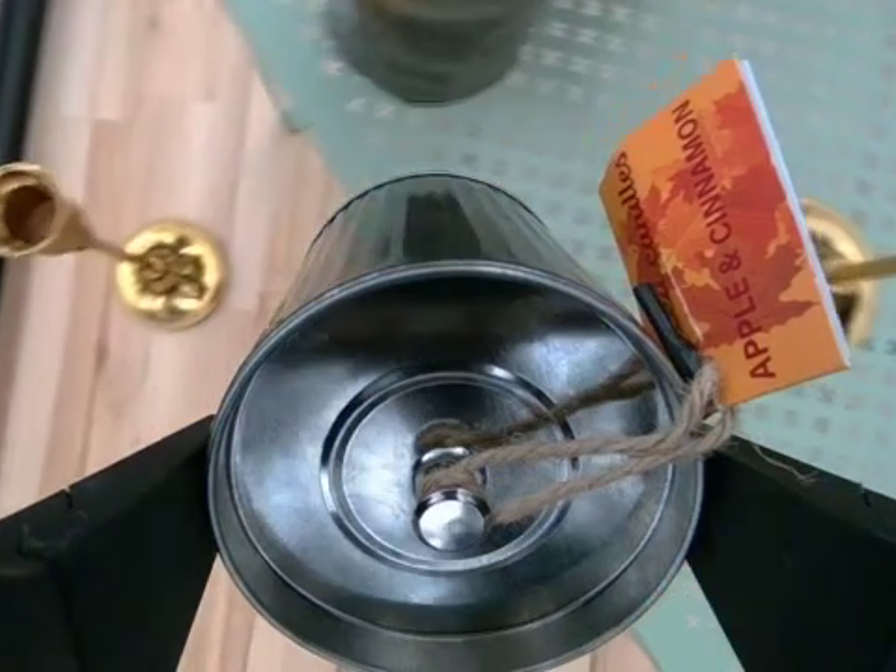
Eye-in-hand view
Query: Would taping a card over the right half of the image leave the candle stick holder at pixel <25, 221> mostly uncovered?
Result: yes
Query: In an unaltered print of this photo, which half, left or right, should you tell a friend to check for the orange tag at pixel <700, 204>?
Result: right
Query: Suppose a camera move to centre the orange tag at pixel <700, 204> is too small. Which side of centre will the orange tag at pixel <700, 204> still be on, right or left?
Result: right
